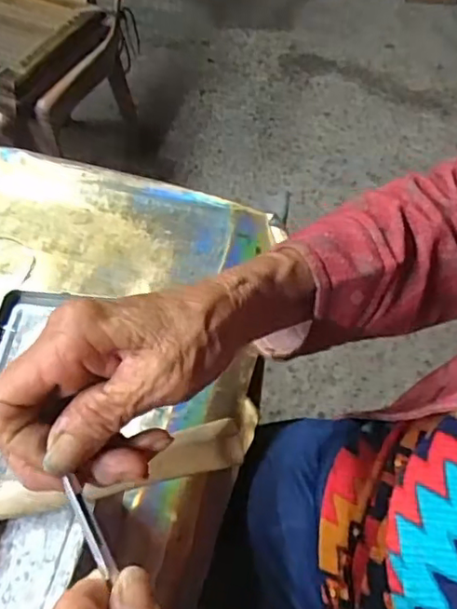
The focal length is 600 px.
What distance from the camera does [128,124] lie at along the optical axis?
1535mm

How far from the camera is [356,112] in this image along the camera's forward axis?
5.062 ft

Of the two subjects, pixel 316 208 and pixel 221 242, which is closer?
pixel 221 242

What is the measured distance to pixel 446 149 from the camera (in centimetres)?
145.4

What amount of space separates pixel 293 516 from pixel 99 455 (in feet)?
0.747

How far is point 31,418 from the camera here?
23.2 cm

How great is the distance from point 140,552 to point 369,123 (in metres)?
1.346

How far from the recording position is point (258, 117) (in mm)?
1556

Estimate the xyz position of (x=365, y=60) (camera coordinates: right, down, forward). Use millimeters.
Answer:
(394, -706, 1722)

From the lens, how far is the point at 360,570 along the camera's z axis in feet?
1.156

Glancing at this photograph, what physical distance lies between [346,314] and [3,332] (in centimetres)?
27.4

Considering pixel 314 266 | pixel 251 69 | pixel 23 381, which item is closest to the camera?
pixel 23 381

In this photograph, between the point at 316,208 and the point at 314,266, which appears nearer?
the point at 314,266

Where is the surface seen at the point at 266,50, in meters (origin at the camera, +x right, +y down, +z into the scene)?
(0.116, -0.769, 1.784)

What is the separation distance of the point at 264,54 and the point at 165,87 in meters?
0.332

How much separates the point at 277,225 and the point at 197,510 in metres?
0.245

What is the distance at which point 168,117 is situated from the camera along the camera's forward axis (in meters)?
1.588

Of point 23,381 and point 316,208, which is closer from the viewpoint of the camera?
point 23,381

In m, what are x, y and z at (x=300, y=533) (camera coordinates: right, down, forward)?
(0.048, 0.155, 0.424)

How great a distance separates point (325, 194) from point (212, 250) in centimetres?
88.1

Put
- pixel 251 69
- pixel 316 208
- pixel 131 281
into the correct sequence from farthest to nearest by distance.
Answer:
pixel 251 69, pixel 316 208, pixel 131 281

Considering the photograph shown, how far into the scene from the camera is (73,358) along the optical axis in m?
0.225

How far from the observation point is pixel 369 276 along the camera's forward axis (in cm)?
30.8
